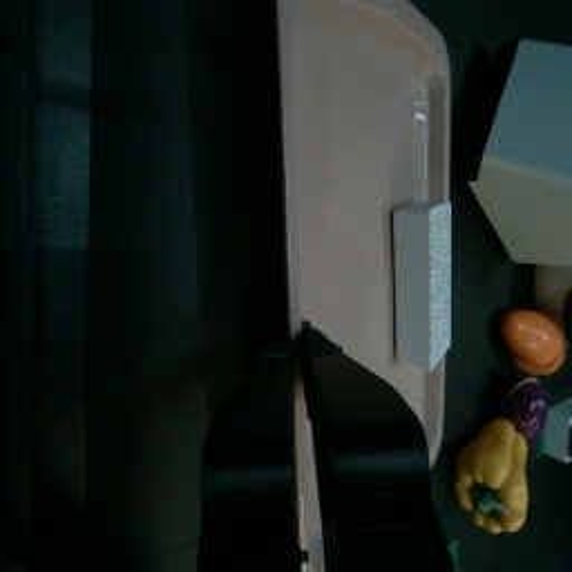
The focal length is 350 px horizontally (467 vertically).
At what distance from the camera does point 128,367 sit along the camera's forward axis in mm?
145

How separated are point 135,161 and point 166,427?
0.283 feet

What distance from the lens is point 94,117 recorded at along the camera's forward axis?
12.9 cm

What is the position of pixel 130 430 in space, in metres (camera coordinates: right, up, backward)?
(-0.067, -0.045, -0.148)

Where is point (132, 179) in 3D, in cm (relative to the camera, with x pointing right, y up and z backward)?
(-6.1, 3.2, -13.8)

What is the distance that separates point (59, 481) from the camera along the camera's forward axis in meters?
0.136

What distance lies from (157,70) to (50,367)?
0.312 feet

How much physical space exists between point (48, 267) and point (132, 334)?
0.036 meters

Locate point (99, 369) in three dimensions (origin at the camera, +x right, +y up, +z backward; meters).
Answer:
(-0.075, -0.024, -0.139)

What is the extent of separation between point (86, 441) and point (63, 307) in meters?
0.042

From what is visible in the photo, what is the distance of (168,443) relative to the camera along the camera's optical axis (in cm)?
15.7

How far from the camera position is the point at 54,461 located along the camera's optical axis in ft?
0.442

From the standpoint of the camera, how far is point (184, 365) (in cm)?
15.6

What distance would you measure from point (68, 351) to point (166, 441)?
0.165 feet

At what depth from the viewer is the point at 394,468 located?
7.1 cm

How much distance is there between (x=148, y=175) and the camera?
14.0 cm

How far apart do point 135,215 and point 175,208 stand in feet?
0.052

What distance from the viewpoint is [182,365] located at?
156 millimetres
